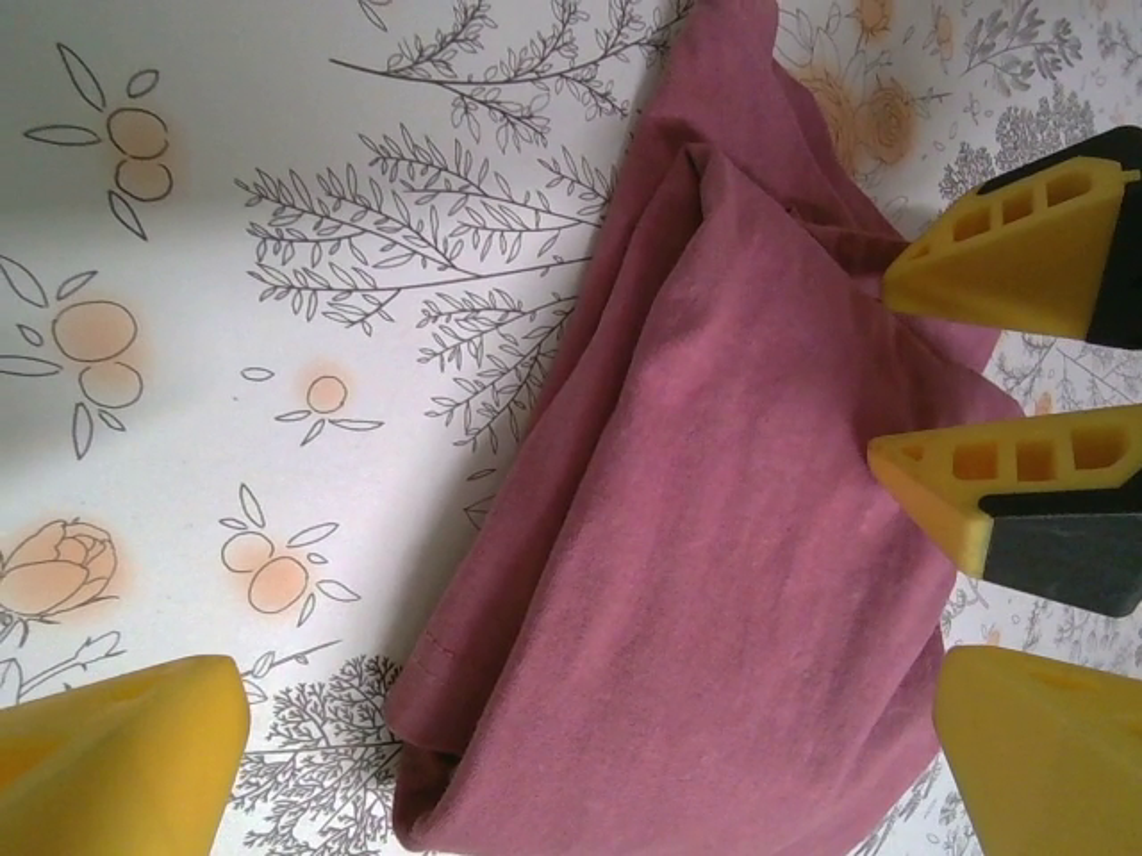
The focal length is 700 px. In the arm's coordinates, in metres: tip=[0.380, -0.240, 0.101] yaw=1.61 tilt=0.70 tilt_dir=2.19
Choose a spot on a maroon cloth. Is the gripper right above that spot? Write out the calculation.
Maroon cloth: pixel (675, 655)
Where the gripper would land: (382, 554)
Error right in the image ≈ 0.059 m
Error up in the image ≈ -0.028 m
Image right, in the arm's axes = (cos(yaw), sin(yaw)) = (cos(1.61), sin(1.61)) = (-0.039, 0.999)
Image up, in the arm's axes = (-sin(yaw), cos(yaw)) = (-0.999, -0.039)
Move = error right × image right + error up × image up = 0.059 × (-0.039, 0.999) + (-0.028) × (-0.999, -0.039) = (0.026, 0.060) m
Target = tip + move = (0.380, -0.240) + (0.026, 0.060) = (0.406, -0.180) m
Distance to move = √(0.026² + 0.060²) = 0.065 m
Lined up (within 0.02 m)? 0.065 ≥ 0.02, so no
